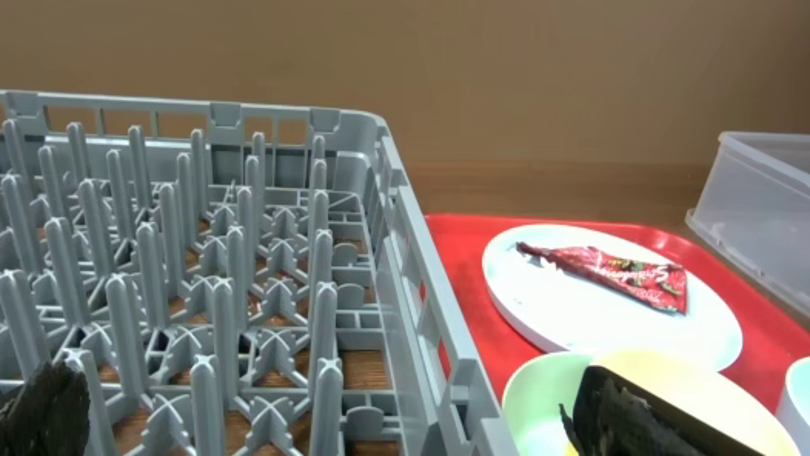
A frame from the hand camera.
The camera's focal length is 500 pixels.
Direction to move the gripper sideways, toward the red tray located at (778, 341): right.
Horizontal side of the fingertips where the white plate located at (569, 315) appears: right
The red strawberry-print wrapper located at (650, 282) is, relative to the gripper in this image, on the right.
